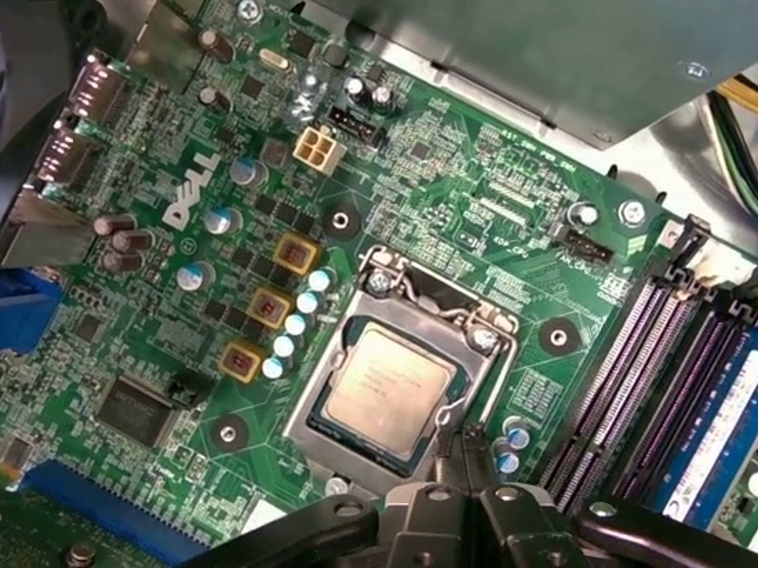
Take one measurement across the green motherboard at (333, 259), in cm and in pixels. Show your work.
Physical size ≈ 15.9 cm
Opposite edges: (190, 535), (425, 83)
Size in pixels = sqrt((425 - 190)^2 + (535 - 83)^2) = 509 px
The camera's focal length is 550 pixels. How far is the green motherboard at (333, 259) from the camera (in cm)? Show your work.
Depth = focal length * physical size / size in pixels = 550 * 15.9 / 509 = 17.2 cm
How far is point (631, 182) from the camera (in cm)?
17.4
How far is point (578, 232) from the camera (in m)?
0.159
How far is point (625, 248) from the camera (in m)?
0.165
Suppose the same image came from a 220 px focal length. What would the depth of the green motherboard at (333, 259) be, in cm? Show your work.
Depth = focal length * physical size / size in pixels = 220 * 15.9 / 509 = 6.9 cm
